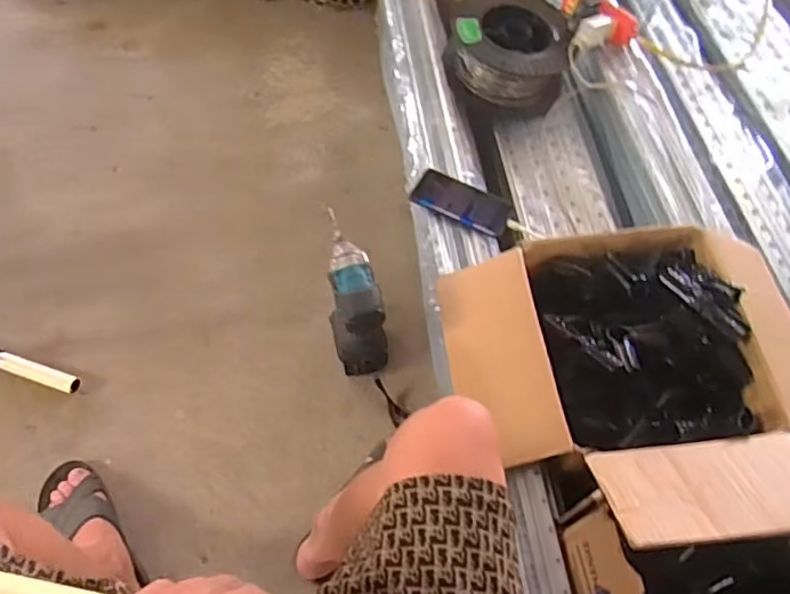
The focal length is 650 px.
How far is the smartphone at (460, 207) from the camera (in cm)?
105.1
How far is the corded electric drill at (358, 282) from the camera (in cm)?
99.1
